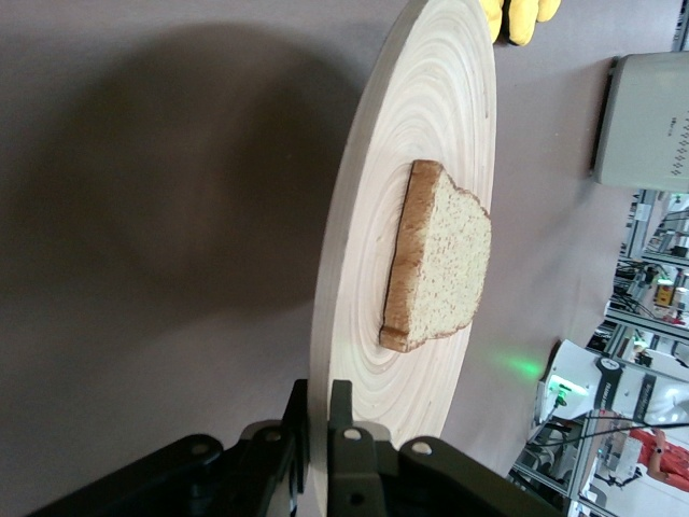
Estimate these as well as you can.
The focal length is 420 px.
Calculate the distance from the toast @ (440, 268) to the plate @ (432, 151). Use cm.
7.3 cm
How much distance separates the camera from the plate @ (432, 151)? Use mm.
252 mm
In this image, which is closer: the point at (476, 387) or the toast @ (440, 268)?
the toast @ (440, 268)
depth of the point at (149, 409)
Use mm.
235 mm
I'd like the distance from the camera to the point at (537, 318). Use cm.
83.5 cm
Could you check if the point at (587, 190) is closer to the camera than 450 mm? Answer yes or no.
no
